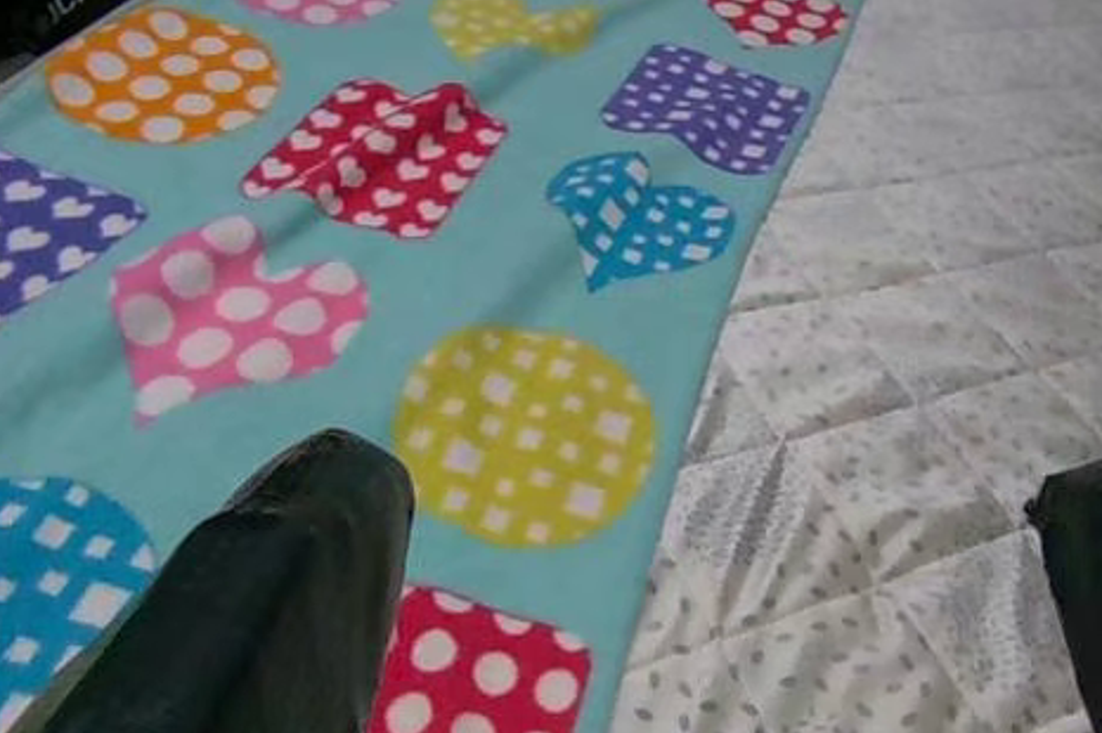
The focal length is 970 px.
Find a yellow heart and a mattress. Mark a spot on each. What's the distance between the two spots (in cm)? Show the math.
Yellow heart: at (478, 22), depth: about 72.9 cm
Mattress: at (1088, 218), depth: about 74.5 cm
Difference across the image: about 49.1 cm
Depth difference = 74.5 - 72.9 = 1.6 cm
Total distance = sqrt(difference across the image^2 + depth difference^2) = sqrt(49.1^2 + 1.6^2) = 49.1 cm
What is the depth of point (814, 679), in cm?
45.1
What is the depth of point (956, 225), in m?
0.702
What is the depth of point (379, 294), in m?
0.537
